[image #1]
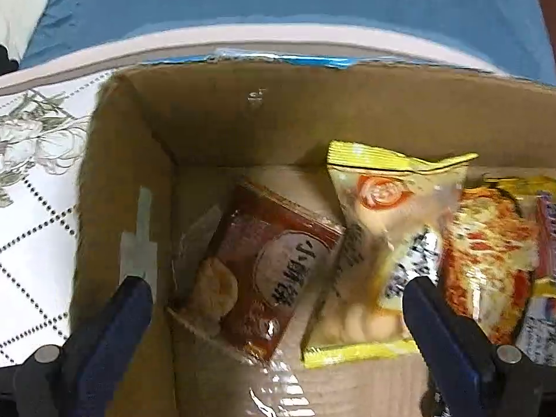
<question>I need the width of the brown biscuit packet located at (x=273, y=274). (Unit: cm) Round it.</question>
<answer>5 centimeters</answer>
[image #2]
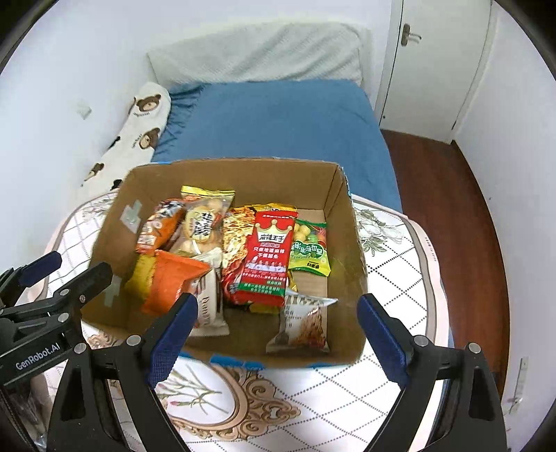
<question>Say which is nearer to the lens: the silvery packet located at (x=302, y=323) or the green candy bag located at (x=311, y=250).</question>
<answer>the silvery packet</answer>
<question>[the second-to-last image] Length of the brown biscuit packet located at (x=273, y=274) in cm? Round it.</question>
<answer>8 centimeters</answer>
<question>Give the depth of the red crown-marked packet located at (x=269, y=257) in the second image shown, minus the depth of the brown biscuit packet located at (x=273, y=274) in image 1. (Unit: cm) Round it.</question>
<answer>12 centimeters</answer>
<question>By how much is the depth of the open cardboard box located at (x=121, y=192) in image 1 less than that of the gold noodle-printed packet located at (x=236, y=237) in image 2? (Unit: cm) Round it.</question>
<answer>20 centimeters</answer>
